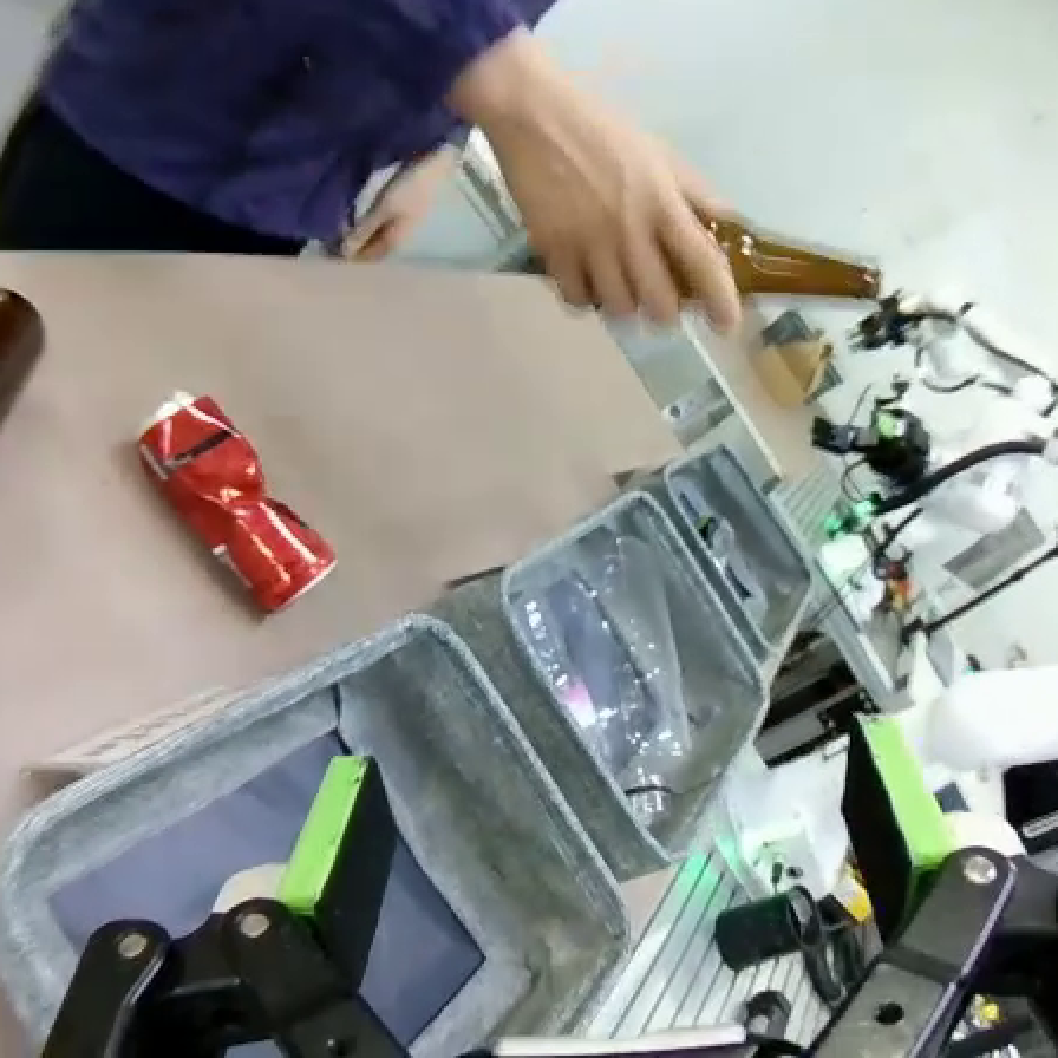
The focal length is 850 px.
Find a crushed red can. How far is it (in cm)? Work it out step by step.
Pixel: (201, 461)
Opposite edges: (160, 408), (301, 592)
Apparent size = sqrt((301 - 160)^2 + (592 - 408)^2) = 232 px
True size: about 13.0 cm
Distance from the camera = focal length * true size / apparent size = 850 * 13.0 / 232 = 47.6 cm
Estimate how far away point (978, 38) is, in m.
2.920
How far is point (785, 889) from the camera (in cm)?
99.3
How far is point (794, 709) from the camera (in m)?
2.277
